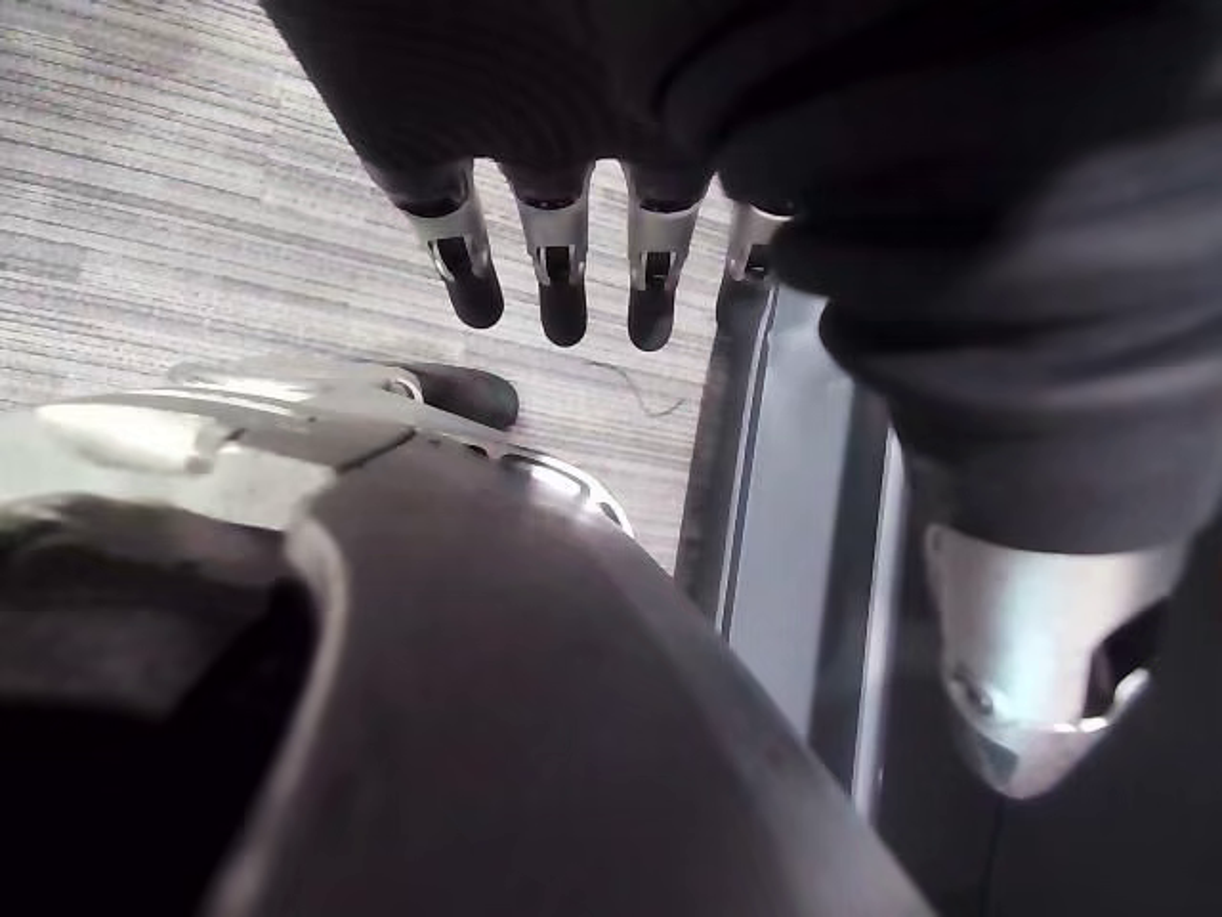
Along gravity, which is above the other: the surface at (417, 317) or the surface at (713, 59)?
The surface at (713, 59)
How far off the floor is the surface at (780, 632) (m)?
~0.139 meters
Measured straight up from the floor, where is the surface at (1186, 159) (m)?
~0.565 meters
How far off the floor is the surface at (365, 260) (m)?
~0.000 meters
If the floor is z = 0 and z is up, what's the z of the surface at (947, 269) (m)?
~0.547 meters
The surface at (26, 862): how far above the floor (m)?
~0.547 meters
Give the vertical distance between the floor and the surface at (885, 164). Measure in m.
~0.548 meters
